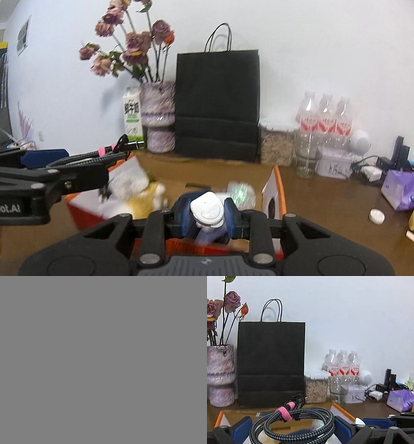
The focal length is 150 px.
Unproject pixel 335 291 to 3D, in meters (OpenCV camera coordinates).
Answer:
(0.130, -0.350, 0.713)

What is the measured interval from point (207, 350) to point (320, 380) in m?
0.462

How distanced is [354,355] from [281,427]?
51.3 centimetres

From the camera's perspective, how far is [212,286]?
535 mm

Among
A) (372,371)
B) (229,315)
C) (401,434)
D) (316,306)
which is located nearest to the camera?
(401,434)

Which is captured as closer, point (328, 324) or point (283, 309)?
point (283, 309)

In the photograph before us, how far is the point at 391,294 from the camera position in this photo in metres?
0.821

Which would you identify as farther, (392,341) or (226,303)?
(392,341)

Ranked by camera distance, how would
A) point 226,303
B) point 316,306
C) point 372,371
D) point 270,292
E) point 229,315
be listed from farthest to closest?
point 372,371
point 316,306
point 270,292
point 229,315
point 226,303

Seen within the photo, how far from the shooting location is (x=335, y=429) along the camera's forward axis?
13.0 centimetres

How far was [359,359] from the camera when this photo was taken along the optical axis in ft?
2.615

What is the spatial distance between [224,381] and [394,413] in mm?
700

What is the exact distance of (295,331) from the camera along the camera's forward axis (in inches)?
22.21

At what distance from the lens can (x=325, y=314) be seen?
0.712 m

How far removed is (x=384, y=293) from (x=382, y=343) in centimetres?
31.7

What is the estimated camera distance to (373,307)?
2.588ft

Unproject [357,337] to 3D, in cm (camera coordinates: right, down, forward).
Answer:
(25.2, -12.3, 78.0)

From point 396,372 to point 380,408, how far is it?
424 mm

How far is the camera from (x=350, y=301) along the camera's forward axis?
0.743 metres

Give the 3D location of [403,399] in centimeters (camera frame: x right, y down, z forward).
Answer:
(41.1, 15.3, 55.9)

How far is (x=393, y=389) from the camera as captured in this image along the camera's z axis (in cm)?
82.2

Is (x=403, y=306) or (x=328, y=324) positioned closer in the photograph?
(x=328, y=324)

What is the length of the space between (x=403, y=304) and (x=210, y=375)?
1.174 metres
